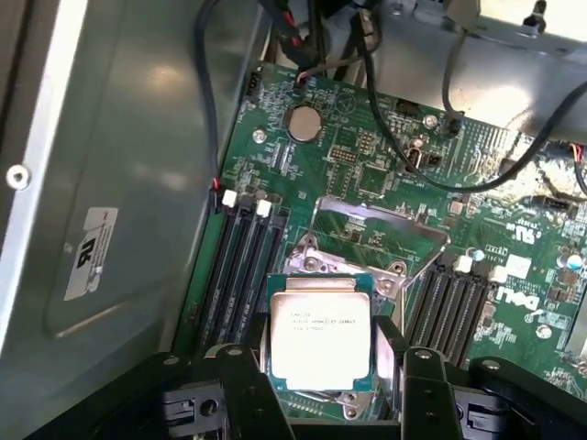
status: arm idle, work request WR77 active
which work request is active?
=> WR77
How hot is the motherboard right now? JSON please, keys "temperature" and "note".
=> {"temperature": null, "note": "can't tell the temperature from a photo"}
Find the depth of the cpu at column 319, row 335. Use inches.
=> 5.4 inches
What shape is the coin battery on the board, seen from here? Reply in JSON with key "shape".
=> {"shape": "round"}
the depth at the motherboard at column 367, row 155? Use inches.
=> 8.5 inches
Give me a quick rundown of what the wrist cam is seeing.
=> A black gripper is holding a square silver-topped chip over a green circuit board inside a metal case. There are black memory slots on both sides of a metal frame, and dark cables run across the top. A metal panel with a small white label is on the left.
